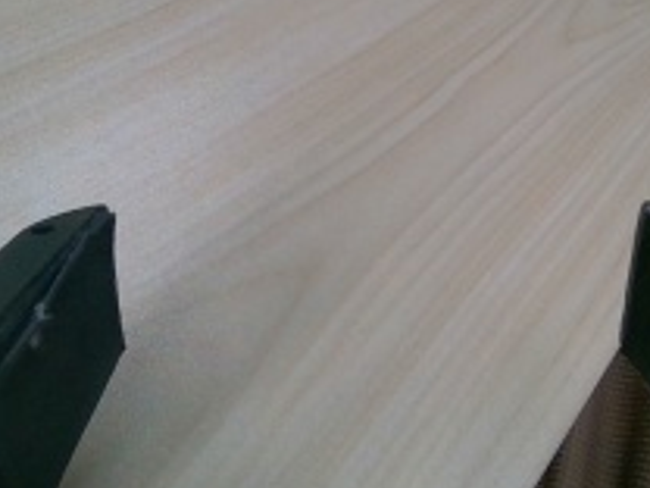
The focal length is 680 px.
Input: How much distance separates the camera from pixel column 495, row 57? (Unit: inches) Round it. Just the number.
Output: 9
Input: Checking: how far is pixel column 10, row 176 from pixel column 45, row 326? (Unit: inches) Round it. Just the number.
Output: 3
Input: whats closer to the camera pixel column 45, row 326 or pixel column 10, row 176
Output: pixel column 45, row 326
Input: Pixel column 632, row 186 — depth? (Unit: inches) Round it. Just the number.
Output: 9
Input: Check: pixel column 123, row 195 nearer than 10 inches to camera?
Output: Yes.
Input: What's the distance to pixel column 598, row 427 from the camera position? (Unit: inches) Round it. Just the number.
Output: 10
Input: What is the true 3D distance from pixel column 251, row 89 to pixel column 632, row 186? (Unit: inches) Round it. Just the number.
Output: 5
